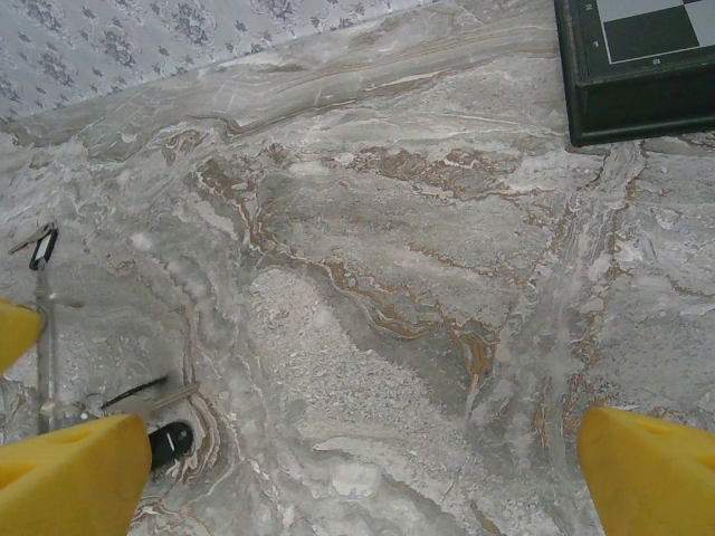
[request] In the actual world, pixel (x=438, y=30) is how far from pixel (x=699, y=269), in cm?
[reply] 29.6 cm
[request] Depth of pixel (x=438, y=30) from the viewer, in cm?
[reply] 38.8 cm
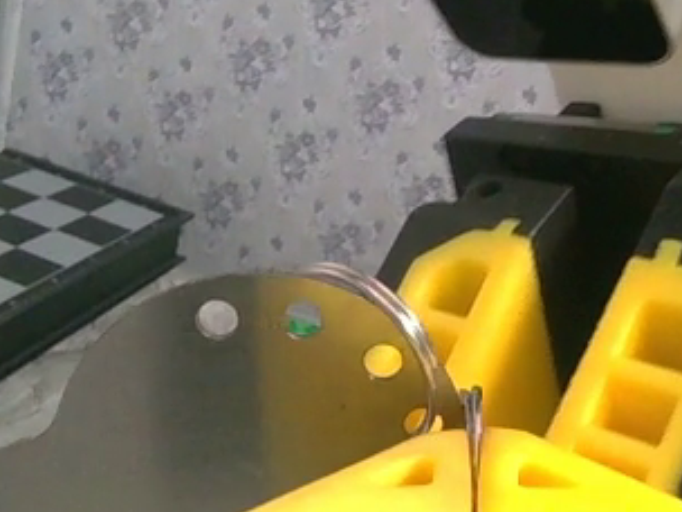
[request] In the actual world, pixel (x=330, y=81) is how far from pixel (x=86, y=331), in cm?
[reply] 27.1 cm
[request] Depth of pixel (x=579, y=474) from the viewer, in cm?
[reply] 7.9 cm
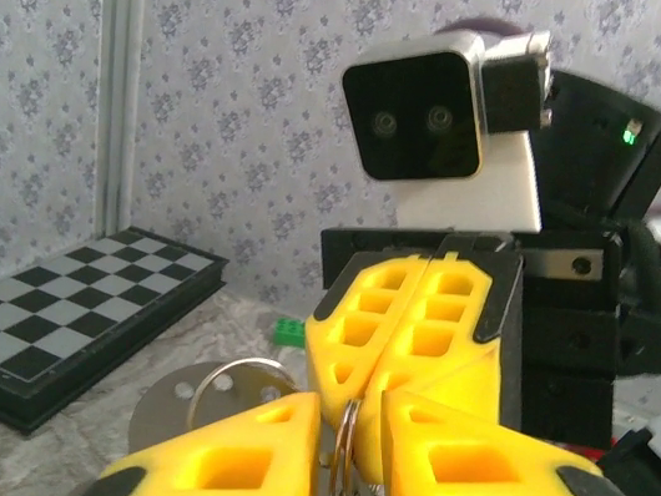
[request] In the actual world, pixel (x=551, y=16) is how far from pixel (x=501, y=105), in cm?
[reply] 53.8 cm
[request] Depth of pixel (x=589, y=94) from the viewer, in cm?
[reply] 19.7 cm
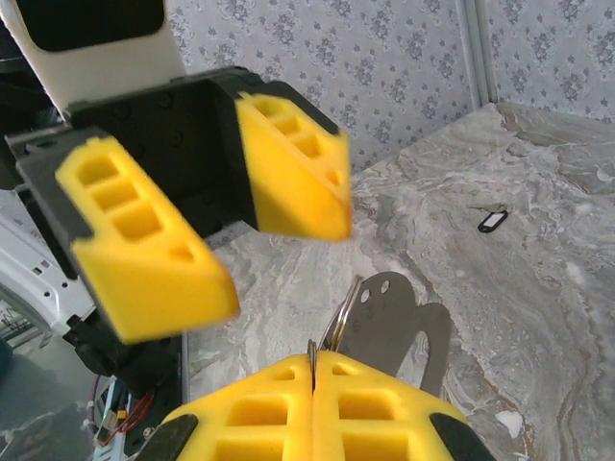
[request] In the actual world, pixel (x=330, y=157) is how far from pixel (x=551, y=380), in cm?
[reply] 31.8 cm
[request] Depth of pixel (x=32, y=40) from the viewer, in cm?
[reply] 11.2 cm
